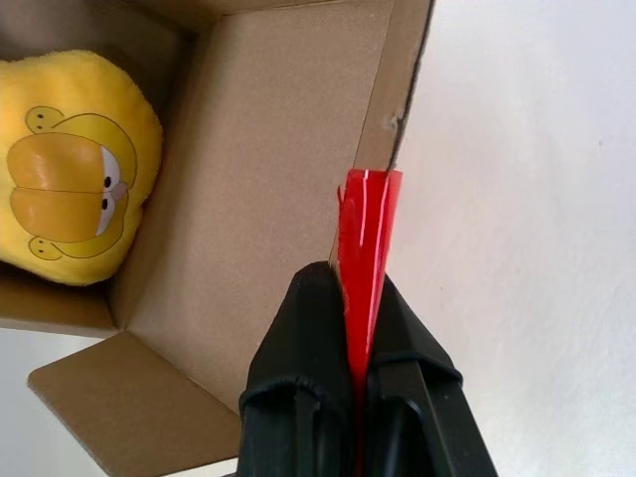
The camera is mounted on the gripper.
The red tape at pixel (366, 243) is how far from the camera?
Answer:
approx. 6.4 cm
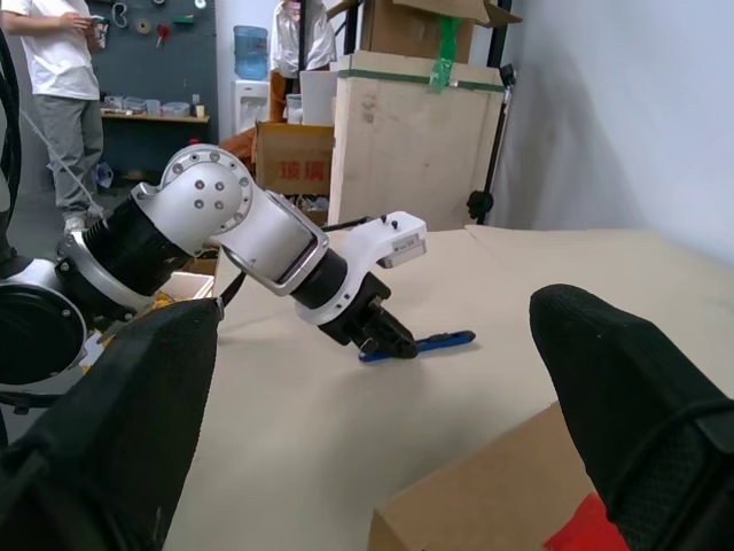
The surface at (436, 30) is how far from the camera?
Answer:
approx. 103.1 cm
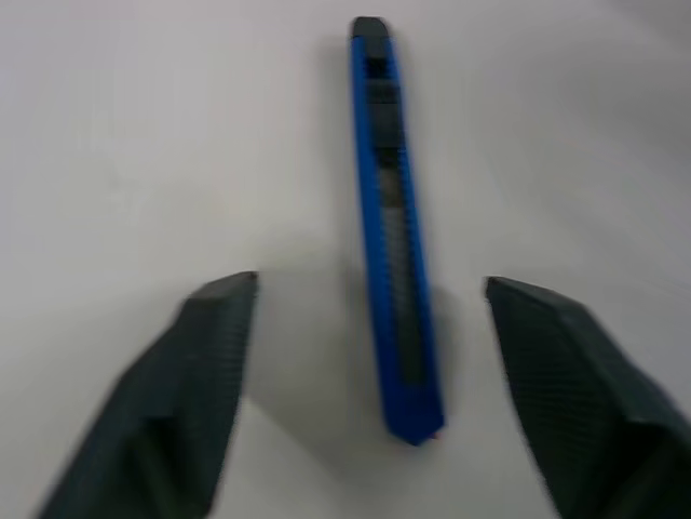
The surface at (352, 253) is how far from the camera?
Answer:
approx. 11.7 cm
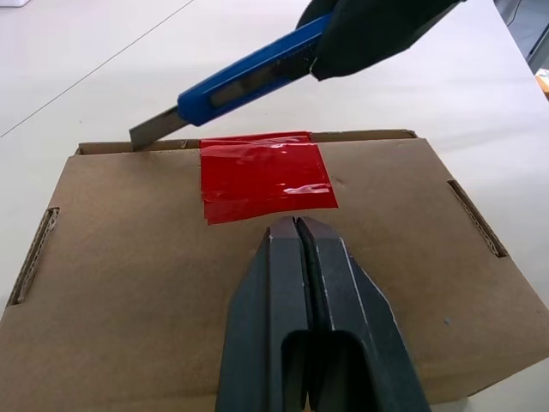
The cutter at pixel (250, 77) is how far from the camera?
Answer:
approx. 12.0 cm
